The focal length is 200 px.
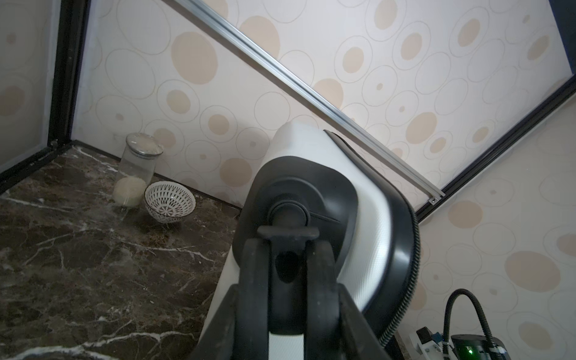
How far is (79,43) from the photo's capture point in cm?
42.3

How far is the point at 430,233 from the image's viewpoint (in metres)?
0.858

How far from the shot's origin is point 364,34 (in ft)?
1.726

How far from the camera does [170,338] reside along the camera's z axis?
350 mm

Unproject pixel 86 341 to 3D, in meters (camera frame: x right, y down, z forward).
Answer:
(-0.292, 0.219, 0.291)

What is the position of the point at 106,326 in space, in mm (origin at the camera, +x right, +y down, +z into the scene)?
(-283, 214, 314)

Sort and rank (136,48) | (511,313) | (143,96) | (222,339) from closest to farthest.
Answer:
(222,339) < (136,48) < (143,96) < (511,313)

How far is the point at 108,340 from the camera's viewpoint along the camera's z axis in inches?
12.02

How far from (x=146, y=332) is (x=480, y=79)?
103.7 centimetres

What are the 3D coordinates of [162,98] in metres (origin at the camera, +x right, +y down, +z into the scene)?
(-0.326, -0.197, 0.525)

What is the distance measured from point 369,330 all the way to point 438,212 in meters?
0.998

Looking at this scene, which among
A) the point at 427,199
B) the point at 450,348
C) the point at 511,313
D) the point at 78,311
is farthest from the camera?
the point at 427,199

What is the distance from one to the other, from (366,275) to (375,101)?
612mm

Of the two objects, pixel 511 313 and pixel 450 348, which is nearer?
pixel 450 348

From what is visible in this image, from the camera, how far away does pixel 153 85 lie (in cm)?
50.5

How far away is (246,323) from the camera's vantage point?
65 mm

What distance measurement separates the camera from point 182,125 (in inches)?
22.33

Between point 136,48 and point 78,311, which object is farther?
point 136,48

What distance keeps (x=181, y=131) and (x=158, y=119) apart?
6.0 cm

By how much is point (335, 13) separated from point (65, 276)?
723 millimetres

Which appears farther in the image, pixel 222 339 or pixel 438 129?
pixel 438 129

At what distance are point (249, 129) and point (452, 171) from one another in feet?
2.661

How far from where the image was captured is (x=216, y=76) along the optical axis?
1.702ft
